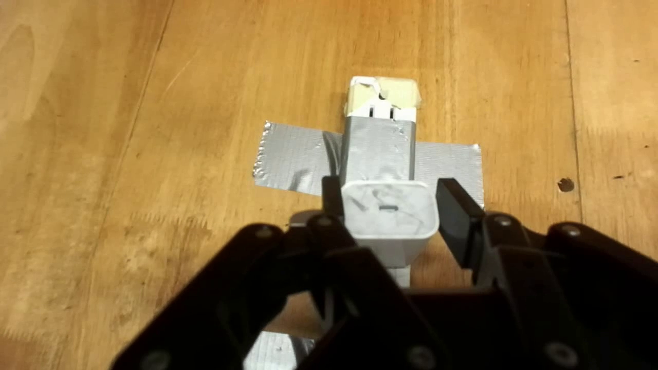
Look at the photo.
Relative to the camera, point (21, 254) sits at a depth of 248 millimetres.
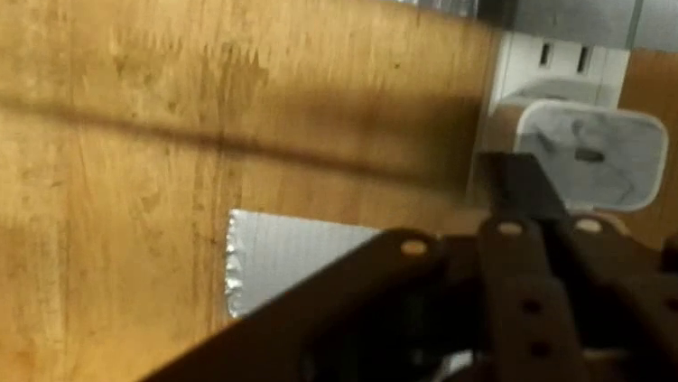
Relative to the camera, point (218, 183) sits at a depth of 270 millimetres.
